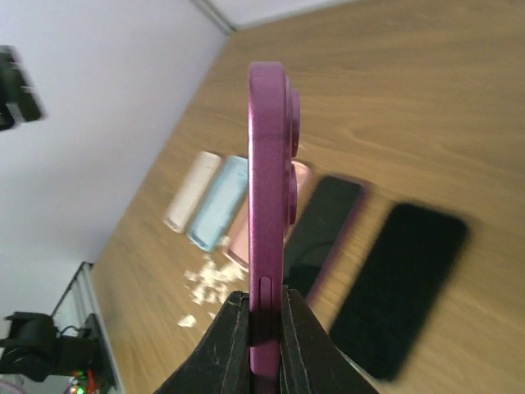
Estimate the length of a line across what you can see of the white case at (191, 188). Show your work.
True size ≈ 15.4 cm
Edges: (170, 228), (212, 153)
Apparent size = √((212 − 170)² + (228 − 153)²) = 86 px
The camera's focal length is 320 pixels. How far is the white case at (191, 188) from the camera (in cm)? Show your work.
Distance from the camera = focal length × true size ÷ apparent size = 320 × 15.4 ÷ 86 = 57.3 cm
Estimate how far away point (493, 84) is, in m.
0.292
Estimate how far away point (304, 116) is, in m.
0.463
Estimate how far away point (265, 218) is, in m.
0.070
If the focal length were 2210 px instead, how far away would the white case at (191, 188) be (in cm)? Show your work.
Distance from the camera = focal length × true size ÷ apparent size = 2210 × 15.4 ÷ 86 = 395.7 cm
